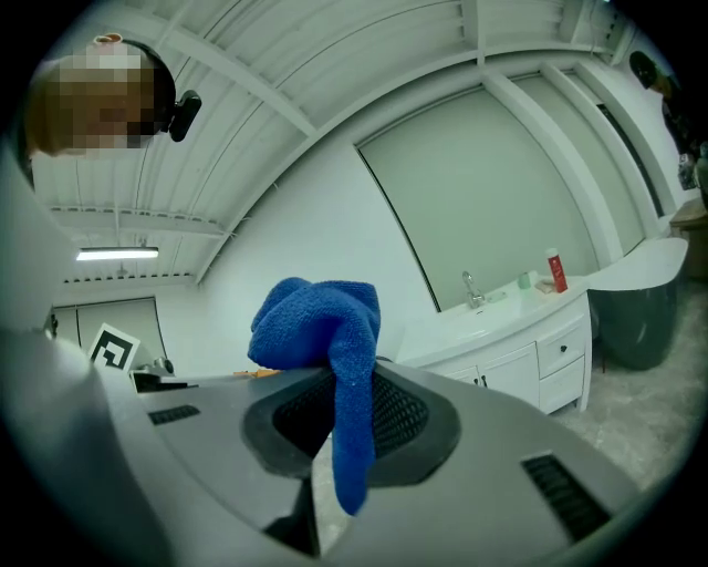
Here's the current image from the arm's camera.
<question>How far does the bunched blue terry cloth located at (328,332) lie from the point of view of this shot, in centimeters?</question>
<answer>Around 8.7 cm.</answer>
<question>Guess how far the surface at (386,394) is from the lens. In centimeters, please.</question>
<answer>It's roughly 7.6 cm from the lens.</answer>
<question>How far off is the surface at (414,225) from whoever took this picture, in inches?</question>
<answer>The camera is 50.4 in from the surface at (414,225).</answer>
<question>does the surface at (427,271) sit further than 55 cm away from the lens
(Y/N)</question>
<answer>Y</answer>
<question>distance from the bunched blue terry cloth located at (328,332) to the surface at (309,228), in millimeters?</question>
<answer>~1687 mm</answer>
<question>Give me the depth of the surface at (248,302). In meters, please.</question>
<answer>The depth is 2.194 m.</answer>
